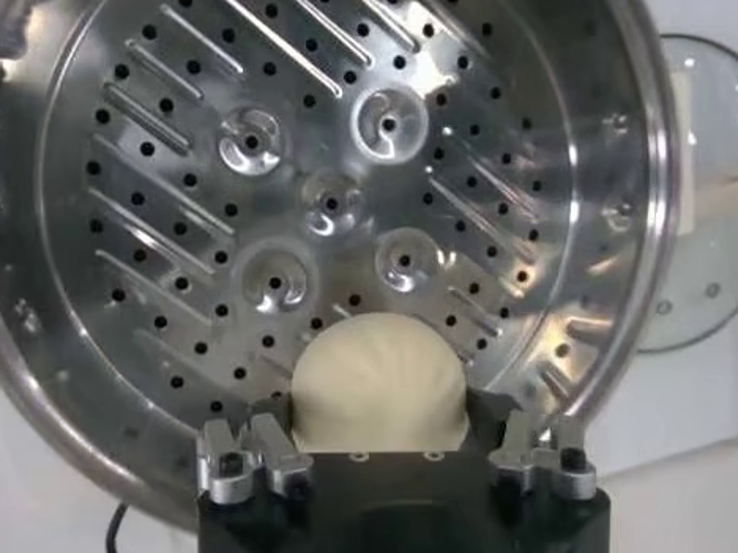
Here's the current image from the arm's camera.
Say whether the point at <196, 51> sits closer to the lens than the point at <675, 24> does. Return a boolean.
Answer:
True
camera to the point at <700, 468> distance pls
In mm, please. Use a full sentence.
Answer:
The point at <700, 468> lies at roughly 520 mm from the camera.
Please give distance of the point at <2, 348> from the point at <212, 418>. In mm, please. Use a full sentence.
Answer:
The point at <2, 348> and the point at <212, 418> are 117 mm apart.
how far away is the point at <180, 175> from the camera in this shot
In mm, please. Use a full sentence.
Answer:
By my estimate, the point at <180, 175> is 259 mm from the camera.
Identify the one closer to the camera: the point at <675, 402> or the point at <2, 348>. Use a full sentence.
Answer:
Between the point at <675, 402> and the point at <2, 348>, the lens is nearest to the point at <2, 348>.
